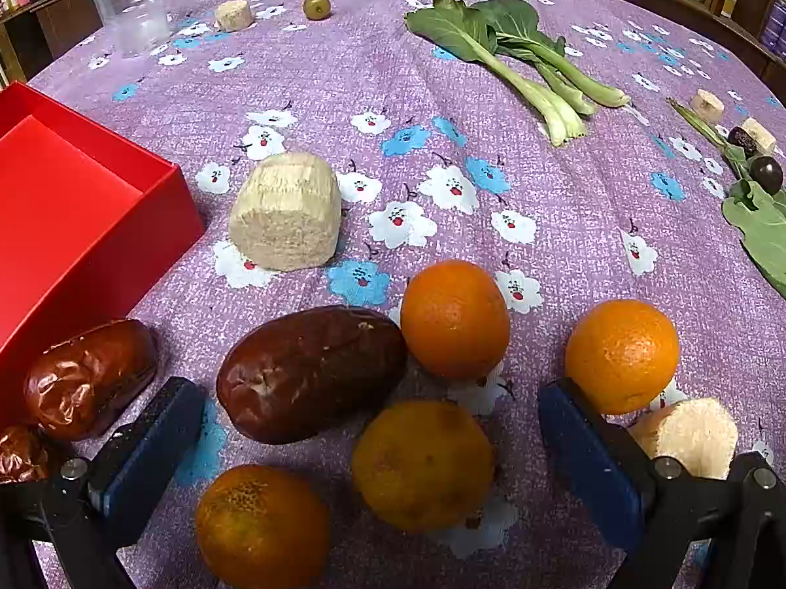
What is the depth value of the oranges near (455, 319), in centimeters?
10 cm
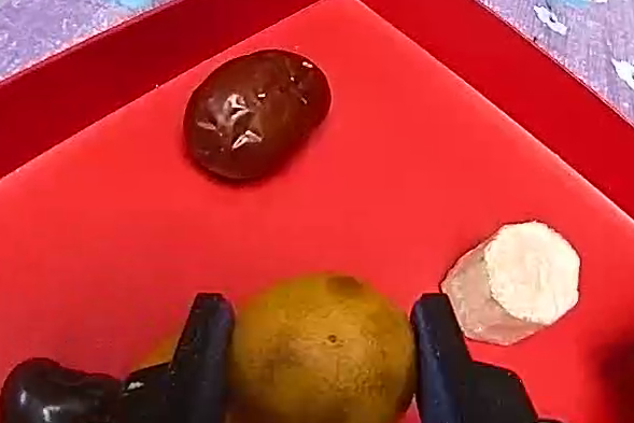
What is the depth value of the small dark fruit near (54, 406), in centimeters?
11 cm
